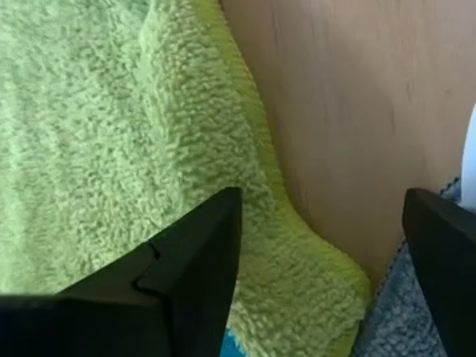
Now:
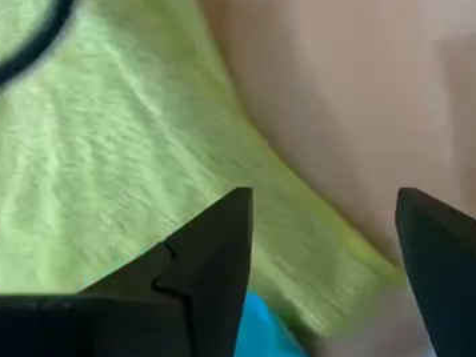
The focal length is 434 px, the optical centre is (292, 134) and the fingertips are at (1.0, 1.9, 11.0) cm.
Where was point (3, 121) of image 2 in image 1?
out of view
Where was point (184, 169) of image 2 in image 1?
[165, 158]
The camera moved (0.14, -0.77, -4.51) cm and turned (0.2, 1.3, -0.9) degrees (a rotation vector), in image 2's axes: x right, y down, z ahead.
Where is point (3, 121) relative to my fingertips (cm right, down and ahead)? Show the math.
In image 1: out of view, so can't triangulate
Estimated depth ≈ 26.0 cm
Right of the camera ≈ -17.6 cm
Down from the camera ≈ -0.7 cm
Offset = (right, down, depth) − fingertips = (-17.6, -0.7, 26.0) − (1.0, 1.9, 11.0) = (-18.6, -2.6, 15.0) cm
Between the fingers? no
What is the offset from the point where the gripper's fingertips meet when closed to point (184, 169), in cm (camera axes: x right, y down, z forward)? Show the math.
In image 1: (165, 158)
Lens distortion: small
Corrected for the turn = (165, 158) rotated by (-0.2, -1.3, 0.9) degrees = (154, 158)
Shift in x = 154 − 184 = -30 px
Pixels from centre = 154 − 292 = -138 px
Depth = (focal length × move right − pixels from centre × move ahead) / shift = (434 × 0.14 − (-138) × (-4.51)) / (-30) = (60.76 − 622.38) / (-30) = -561.62 / (-30) = 18.7 cm
Right of the camera = (x − centre x) × depth / focal length = (184 − 292) × 18.7 / 434 = -4.7 cm
Down from the camera = (y − centre y) × depth / focal length = (169 − 134) × 18.7 / 434 = 1.5 cm
Offset = (right, down, depth) − fingertips = (-4.7, 1.5, 18.7) − (1.0, 1.9, 11.0) = (-5.7, -0.4, 7.7) cm
Between the fingers? no
